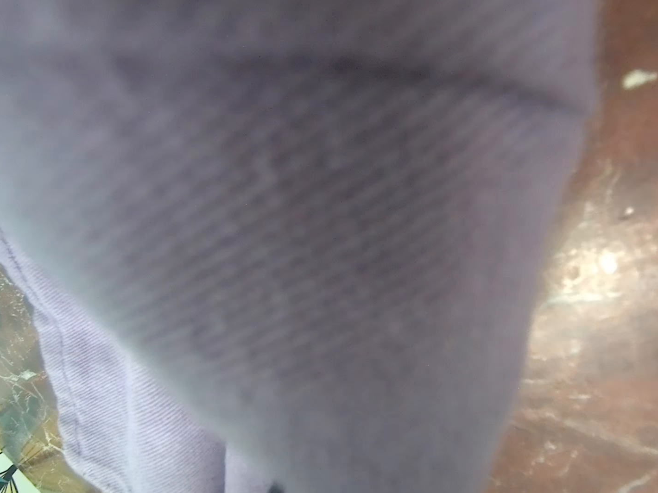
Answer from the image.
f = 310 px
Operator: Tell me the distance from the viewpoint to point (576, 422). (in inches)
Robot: 3.9 in.
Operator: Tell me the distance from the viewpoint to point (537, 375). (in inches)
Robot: 3.9 in.
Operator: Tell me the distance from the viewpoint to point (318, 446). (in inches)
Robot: 2.7 in.
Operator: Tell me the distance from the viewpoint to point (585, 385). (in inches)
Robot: 3.7 in.
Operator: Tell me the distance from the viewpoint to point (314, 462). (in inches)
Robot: 2.7 in.
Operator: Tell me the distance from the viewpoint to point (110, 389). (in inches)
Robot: 6.5 in.
